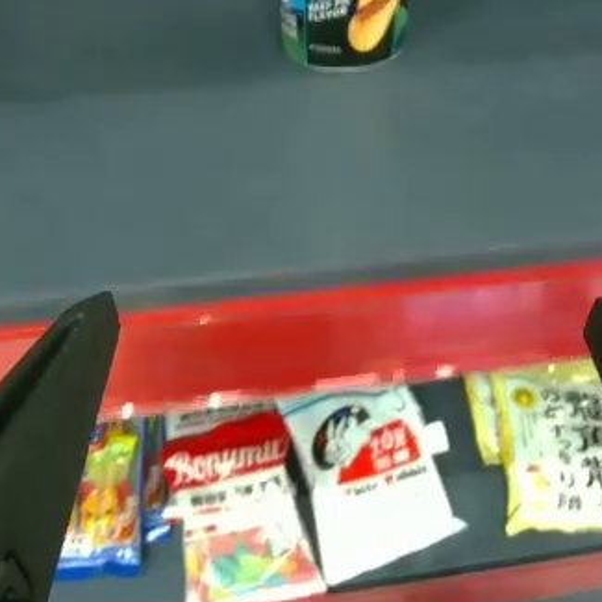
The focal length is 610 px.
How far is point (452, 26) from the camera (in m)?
0.34
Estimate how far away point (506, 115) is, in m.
0.28
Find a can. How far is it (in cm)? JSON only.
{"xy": [341, 34], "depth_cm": 29.3}
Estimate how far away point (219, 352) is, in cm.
21.7
